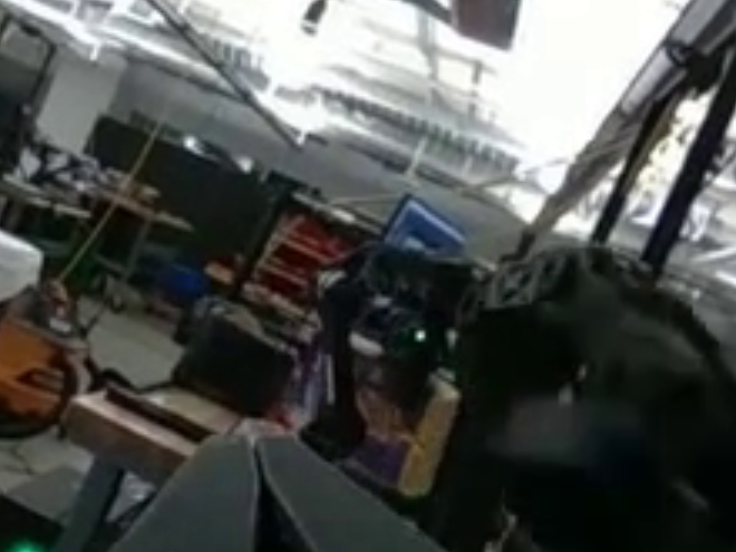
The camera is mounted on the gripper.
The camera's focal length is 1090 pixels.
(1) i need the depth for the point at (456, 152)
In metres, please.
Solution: approximately 6.12 m
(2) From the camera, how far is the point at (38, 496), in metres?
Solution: approximately 2.39 m
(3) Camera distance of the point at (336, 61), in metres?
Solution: approximately 6.08 m
